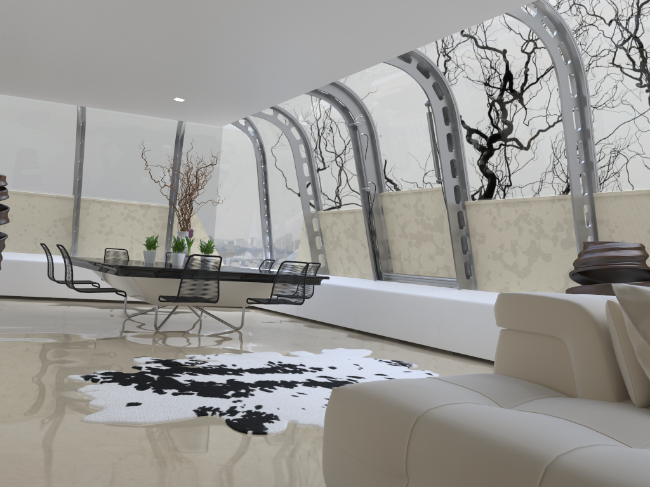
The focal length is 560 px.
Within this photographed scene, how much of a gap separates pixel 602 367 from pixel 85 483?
2052 mm

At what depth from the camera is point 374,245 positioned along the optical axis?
25.4 ft

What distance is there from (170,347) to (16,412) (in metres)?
2.43

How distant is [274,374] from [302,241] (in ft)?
17.2

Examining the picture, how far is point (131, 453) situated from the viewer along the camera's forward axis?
2.53m

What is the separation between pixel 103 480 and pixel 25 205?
322 inches

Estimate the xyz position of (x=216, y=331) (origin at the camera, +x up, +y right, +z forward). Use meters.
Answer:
(-1.06, -1.32, 6.82)

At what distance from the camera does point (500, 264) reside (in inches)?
244

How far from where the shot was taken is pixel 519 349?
252 centimetres

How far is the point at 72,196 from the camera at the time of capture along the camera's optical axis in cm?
933

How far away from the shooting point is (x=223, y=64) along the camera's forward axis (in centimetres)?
586

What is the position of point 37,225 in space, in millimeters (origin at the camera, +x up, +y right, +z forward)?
(299, -4745, 9300)

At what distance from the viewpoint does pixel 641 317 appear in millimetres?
2041

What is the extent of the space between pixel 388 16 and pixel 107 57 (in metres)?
3.12

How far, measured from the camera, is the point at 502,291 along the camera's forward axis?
6.27m

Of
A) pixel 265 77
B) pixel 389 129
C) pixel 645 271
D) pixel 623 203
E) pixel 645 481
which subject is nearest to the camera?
pixel 645 481

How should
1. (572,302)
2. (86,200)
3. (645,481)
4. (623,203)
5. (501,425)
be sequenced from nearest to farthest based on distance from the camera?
(645,481)
(501,425)
(572,302)
(623,203)
(86,200)

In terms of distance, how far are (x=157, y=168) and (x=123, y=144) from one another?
2.18 ft

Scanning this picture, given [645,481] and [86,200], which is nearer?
[645,481]

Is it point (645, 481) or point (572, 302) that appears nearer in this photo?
point (645, 481)

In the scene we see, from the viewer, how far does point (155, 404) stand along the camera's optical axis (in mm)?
3336

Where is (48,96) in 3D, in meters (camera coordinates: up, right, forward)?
(1.99, -3.73, 7.59)

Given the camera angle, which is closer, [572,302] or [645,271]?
[572,302]
